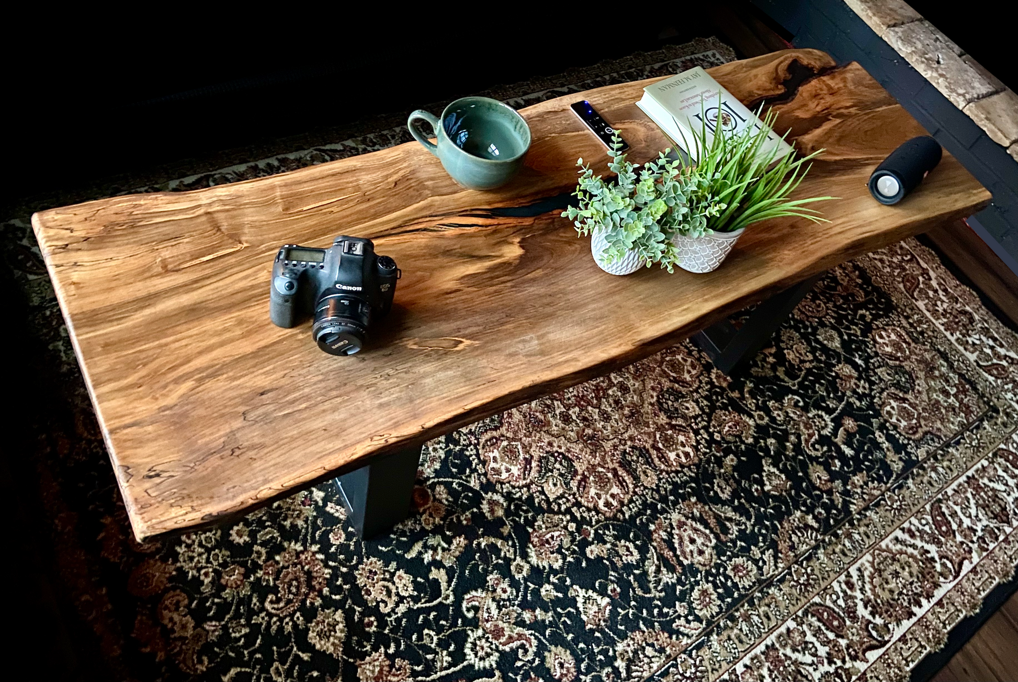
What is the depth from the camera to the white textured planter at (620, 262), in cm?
109.0
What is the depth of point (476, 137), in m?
1.145
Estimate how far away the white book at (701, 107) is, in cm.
134.5
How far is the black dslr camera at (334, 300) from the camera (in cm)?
88.2
